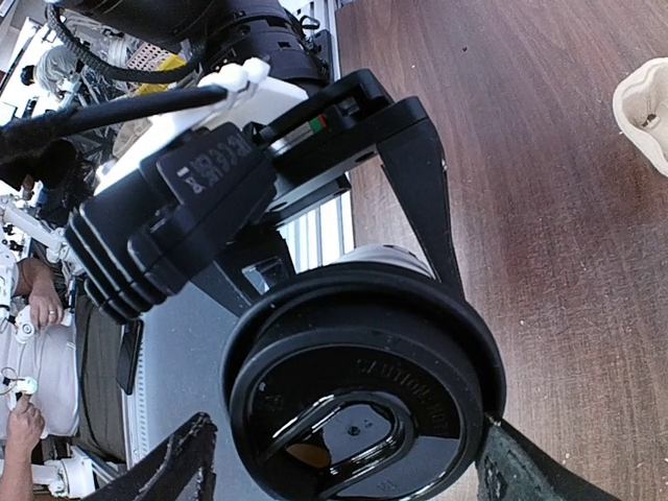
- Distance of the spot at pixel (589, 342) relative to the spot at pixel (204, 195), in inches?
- 11.4 inches
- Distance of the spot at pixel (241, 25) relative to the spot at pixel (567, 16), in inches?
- 14.5 inches
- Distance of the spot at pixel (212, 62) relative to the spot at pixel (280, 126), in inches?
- 2.2 inches
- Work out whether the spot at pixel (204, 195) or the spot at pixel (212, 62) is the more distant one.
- The spot at pixel (212, 62)
